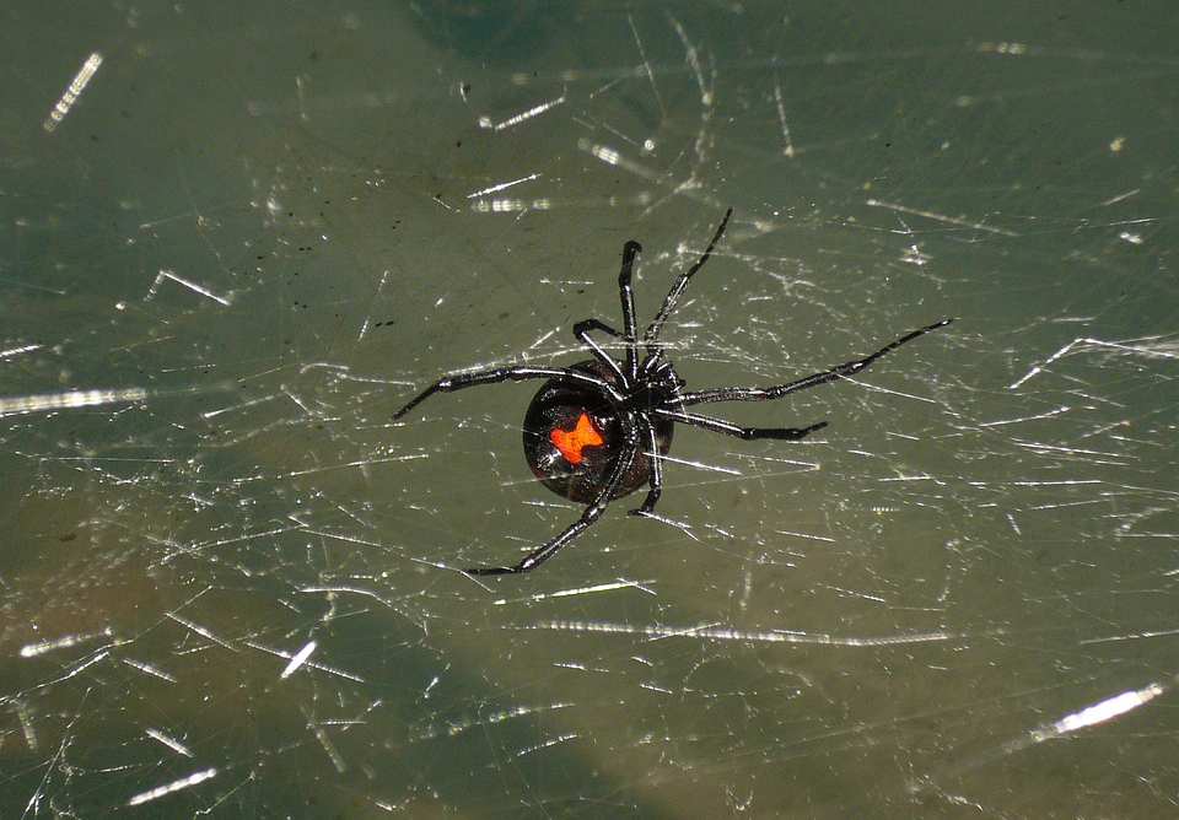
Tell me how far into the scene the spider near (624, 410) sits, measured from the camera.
About 7.1 cm.
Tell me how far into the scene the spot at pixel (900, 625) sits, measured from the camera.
About 7.2 cm.
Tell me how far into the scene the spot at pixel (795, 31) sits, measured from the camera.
About 6.8 cm.
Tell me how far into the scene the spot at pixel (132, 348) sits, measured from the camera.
About 7.0 cm.
